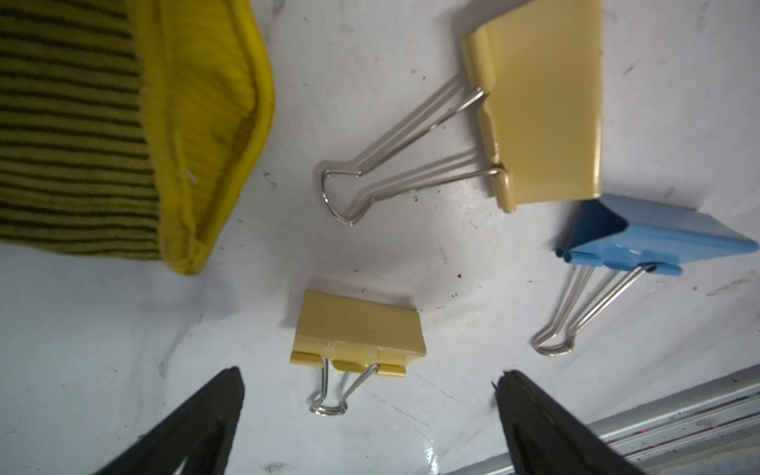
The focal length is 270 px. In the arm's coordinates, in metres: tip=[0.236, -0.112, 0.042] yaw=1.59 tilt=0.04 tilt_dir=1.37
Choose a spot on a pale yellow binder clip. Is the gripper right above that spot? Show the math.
Pale yellow binder clip: pixel (362, 335)
Spot straight below the gripper: (373, 357)
Gap right in the image ≈ -0.004 m
Gap up in the image ≈ 0.009 m
Image right, in the arm's axes = (cos(yaw), sin(yaw)) = (cos(1.59), sin(1.59)) = (-0.019, 1.000)
Image up, in the arm's axes = (-sin(yaw), cos(yaw)) = (-1.000, -0.019)
Move = gap right · image right + gap up · image up = -0.004 · (-0.019, 1.000) + 0.009 · (-1.000, -0.019) = (-0.009, -0.004) m
New position = tip + move = (0.236, -0.112) + (-0.009, -0.004) = (0.227, -0.116) m
Length of the move = √((-0.009)² + (-0.004)²) = 0.010 m
Lined up (within 0.02 m)? 0.010 < 0.02, so yes
